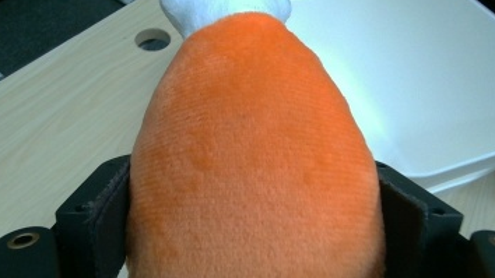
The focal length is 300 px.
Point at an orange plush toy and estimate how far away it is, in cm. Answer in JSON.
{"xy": [256, 240], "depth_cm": 6.2}
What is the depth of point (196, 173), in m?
0.068
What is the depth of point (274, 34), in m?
0.083
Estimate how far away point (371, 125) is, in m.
0.359
